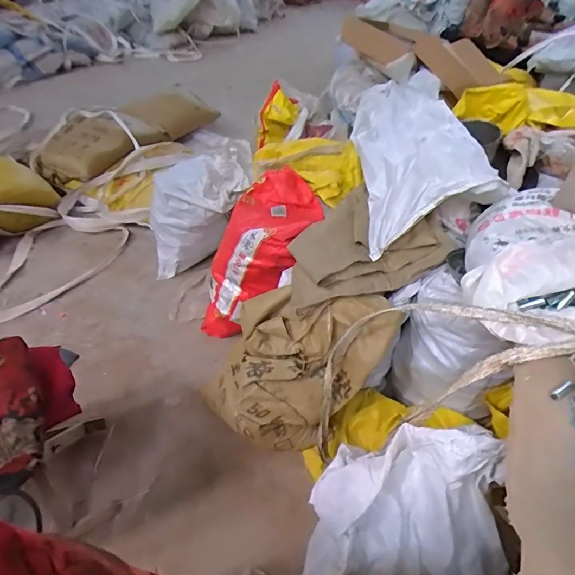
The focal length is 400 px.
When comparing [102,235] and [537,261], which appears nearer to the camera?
[537,261]

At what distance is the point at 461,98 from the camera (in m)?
1.162

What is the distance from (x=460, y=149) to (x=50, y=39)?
2.390 meters

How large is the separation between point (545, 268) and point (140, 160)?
5.405 ft

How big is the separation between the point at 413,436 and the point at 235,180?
0.917 m

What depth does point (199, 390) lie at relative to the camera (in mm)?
1062

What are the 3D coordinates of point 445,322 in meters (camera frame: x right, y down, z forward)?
(0.329, 0.073, 0.843)

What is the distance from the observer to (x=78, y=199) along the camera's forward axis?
163.4 cm

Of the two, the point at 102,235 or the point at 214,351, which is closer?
the point at 214,351

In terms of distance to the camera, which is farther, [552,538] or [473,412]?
[473,412]

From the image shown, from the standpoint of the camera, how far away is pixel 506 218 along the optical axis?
770 millimetres

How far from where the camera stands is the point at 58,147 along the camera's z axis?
1648 mm

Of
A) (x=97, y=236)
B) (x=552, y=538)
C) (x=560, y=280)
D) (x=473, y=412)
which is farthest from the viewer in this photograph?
(x=97, y=236)

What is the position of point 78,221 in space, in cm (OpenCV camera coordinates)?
(-78.3, -24.9, 151.0)

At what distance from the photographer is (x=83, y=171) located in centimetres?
162.7

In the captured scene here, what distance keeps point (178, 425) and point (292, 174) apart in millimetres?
715

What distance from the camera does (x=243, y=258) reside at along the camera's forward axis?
40.69 inches

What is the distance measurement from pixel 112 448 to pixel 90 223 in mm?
904

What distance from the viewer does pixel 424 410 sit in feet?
2.288

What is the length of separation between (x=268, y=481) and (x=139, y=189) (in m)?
1.296

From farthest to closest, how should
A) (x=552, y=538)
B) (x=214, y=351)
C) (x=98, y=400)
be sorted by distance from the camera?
(x=214, y=351) > (x=98, y=400) > (x=552, y=538)

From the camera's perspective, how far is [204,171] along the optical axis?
1282 mm

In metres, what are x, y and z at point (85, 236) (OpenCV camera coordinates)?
(-0.753, -0.189, 1.504)
